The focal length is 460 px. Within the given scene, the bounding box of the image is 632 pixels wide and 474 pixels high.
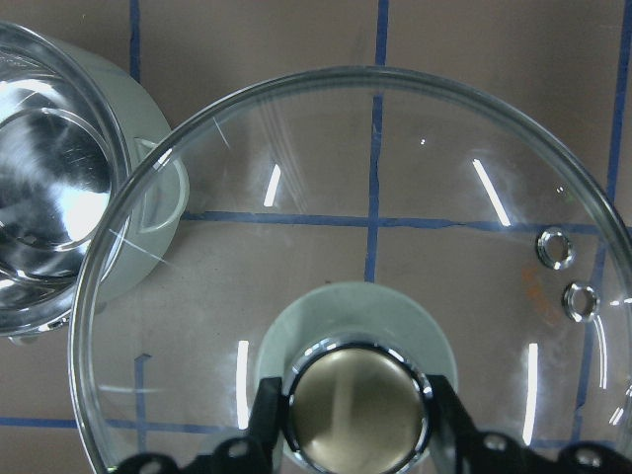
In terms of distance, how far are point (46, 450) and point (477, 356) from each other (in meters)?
0.48

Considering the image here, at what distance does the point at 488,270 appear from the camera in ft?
1.52

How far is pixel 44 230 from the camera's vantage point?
0.43 metres

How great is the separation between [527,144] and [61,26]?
459mm

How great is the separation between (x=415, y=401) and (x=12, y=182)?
0.44 metres

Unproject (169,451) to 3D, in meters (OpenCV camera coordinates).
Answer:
(-0.146, 0.212, 0.452)

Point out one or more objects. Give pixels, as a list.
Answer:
- glass lid (376, 178)

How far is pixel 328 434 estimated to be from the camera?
0.440ft

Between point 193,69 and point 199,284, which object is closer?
point 193,69

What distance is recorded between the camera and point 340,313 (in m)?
0.16

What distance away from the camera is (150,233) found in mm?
377

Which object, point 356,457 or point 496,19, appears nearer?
point 356,457

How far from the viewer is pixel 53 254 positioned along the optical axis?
436mm

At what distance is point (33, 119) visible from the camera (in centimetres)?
42.1

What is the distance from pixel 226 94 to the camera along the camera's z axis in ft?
1.49

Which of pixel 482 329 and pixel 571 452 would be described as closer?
pixel 571 452

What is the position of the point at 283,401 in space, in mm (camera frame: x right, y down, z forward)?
(-10, 50, 141)

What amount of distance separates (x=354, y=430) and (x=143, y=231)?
285 millimetres
